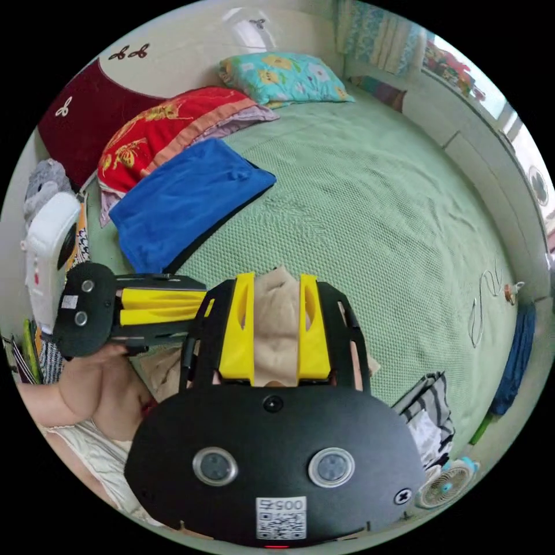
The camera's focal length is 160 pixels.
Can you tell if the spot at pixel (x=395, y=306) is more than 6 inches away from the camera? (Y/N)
Y
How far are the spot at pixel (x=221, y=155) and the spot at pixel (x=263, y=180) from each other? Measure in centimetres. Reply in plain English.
The direct distance between the spot at pixel (x=221, y=155) and the spot at pixel (x=263, y=180) works out to 12.3 centimetres.
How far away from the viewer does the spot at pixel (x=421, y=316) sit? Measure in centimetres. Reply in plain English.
The camera is separated from the spot at pixel (x=421, y=316) by 22.9 centimetres.
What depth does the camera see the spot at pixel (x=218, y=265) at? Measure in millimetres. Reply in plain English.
The spot at pixel (x=218, y=265) sits 241 millimetres from the camera.
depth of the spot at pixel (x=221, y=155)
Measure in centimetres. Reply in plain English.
Measured from the camera, the spot at pixel (x=221, y=155) is 26.1 centimetres away.
